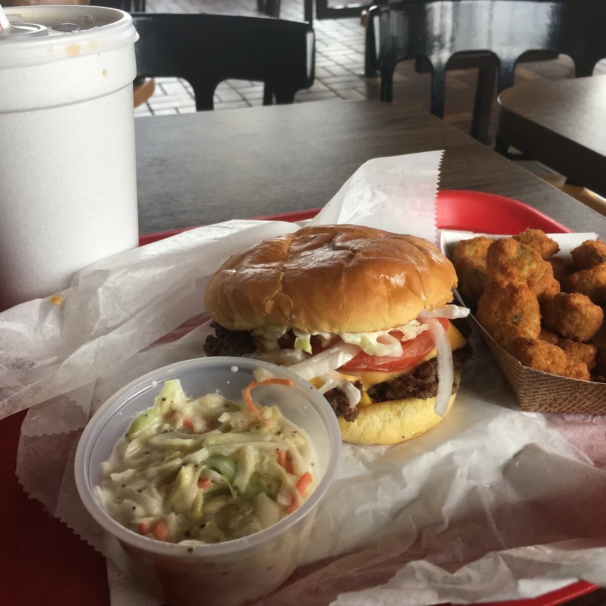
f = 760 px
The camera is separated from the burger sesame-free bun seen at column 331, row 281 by 0.32 m.
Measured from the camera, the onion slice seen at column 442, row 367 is 0.34 m away.
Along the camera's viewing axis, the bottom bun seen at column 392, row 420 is 0.33 m out.
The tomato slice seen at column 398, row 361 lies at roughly 0.33 m from the camera.
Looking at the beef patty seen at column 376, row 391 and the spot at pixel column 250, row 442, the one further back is the beef patty seen at column 376, row 391.
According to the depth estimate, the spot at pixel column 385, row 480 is 0.32 m from the camera.
